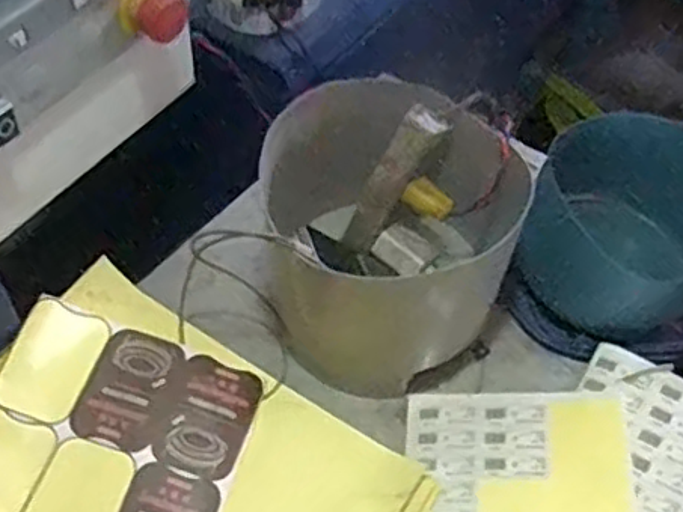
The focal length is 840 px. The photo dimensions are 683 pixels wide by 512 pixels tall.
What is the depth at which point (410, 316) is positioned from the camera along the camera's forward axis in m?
0.704

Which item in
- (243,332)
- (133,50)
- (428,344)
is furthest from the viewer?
(243,332)

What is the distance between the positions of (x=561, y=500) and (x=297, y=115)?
0.393 meters

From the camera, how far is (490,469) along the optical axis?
0.727m

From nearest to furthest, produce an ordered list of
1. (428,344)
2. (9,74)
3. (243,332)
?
(9,74) < (428,344) < (243,332)

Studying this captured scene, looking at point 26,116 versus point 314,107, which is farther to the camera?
point 314,107

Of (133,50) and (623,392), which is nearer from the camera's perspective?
(133,50)

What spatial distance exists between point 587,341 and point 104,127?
19.64 inches

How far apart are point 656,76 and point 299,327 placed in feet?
5.118

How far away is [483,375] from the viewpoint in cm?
81.8

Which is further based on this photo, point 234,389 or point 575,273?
point 575,273

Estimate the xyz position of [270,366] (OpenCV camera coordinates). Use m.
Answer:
(-0.068, 0.106, 0.803)

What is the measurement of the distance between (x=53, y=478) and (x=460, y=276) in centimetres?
38.0

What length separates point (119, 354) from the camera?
2.480 feet

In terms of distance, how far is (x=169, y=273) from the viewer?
881mm

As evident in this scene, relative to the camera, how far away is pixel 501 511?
702mm

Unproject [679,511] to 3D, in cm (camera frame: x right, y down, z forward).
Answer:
(27.7, 21.0, 69.2)

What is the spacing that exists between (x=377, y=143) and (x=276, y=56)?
0.395 m

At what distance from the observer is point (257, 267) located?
850mm

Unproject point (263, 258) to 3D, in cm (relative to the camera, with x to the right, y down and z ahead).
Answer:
(-7.9, 0.3, 84.6)

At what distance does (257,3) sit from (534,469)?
0.647 m

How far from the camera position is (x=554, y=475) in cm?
70.8

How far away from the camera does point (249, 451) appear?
2.522ft
